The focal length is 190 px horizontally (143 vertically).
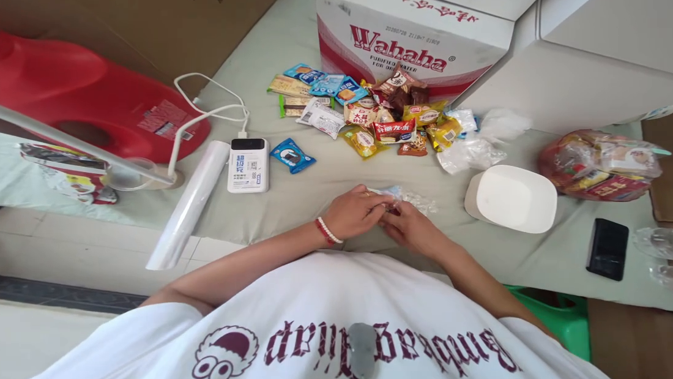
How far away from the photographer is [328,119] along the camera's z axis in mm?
403

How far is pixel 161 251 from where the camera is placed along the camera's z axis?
38.1 cm

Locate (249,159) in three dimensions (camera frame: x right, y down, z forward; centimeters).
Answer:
(-16.9, -7.8, 40.1)

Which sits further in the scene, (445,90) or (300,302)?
(445,90)

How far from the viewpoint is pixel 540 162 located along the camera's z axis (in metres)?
0.41

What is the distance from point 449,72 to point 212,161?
1.705 feet

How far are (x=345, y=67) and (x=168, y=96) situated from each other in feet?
1.12

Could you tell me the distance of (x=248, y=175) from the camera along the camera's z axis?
0.40 metres

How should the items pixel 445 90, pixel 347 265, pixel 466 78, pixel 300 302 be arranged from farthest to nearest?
1. pixel 445 90
2. pixel 466 78
3. pixel 347 265
4. pixel 300 302

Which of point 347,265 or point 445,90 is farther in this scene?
point 445,90

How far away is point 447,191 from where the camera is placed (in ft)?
1.38

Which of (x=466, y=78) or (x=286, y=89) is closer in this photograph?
(x=466, y=78)

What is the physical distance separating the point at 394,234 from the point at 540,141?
1.737 ft

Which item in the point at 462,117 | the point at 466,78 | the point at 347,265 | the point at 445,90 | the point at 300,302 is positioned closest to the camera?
the point at 300,302

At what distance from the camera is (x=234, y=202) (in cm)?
41.1

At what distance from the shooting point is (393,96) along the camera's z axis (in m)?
0.38

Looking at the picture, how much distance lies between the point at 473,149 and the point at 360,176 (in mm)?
288

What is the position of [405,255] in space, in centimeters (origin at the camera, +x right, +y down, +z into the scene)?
(14.6, 18.2, 40.2)

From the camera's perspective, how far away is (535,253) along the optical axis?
0.39 m

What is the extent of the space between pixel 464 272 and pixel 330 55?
602mm

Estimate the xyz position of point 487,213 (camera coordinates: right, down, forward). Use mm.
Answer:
(305, 65, 359)

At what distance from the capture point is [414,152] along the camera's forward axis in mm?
426

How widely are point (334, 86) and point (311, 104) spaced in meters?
0.09
